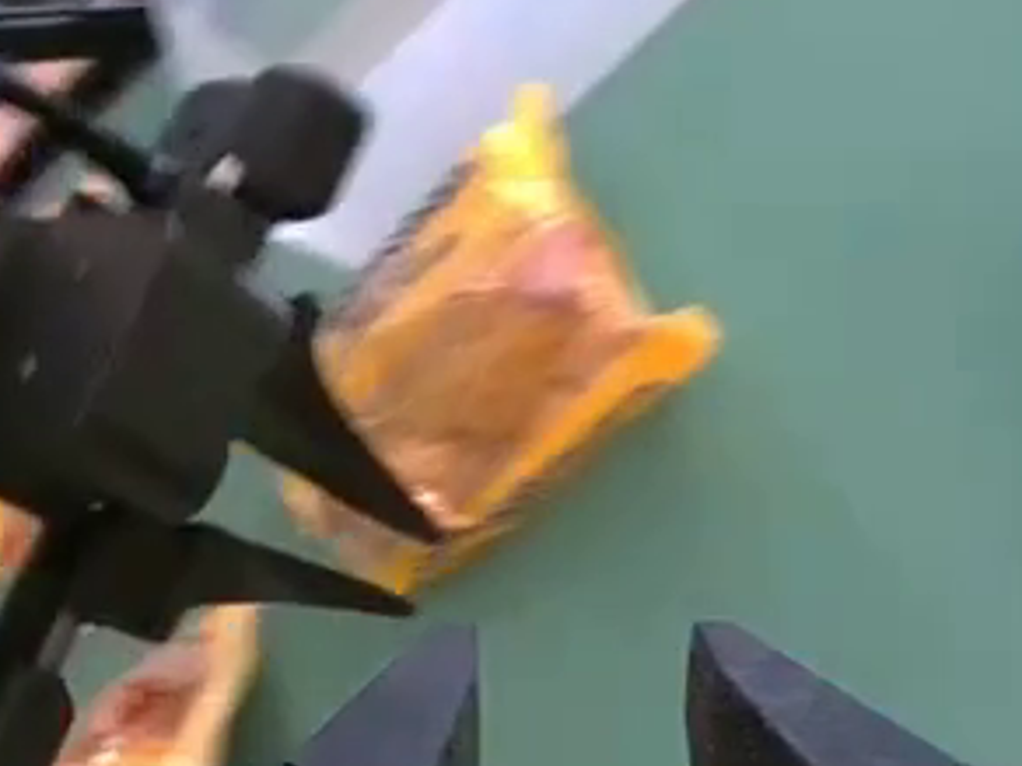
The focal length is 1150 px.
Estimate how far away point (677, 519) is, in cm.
31.6
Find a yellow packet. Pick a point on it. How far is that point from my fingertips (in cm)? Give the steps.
Where the fingertips would meet: pixel (611, 690), depth ~ 10.9 cm
Yellow packet: pixel (502, 351), depth ~ 31.0 cm
Ahead = object depth - fingertip depth = 31.0 - 10.9 = 20.1 cm
Right of the fingertips ~ -1.0 cm
Down from the fingertips ~ -5.7 cm
Straight-line distance = sqrt(ahead**2 + right**2 + down**2) = sqrt(20.1**2 + (-1.0)**2 + (-5.7)**2) = 20.9 cm
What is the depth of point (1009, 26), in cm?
30.4
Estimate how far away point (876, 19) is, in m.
0.33
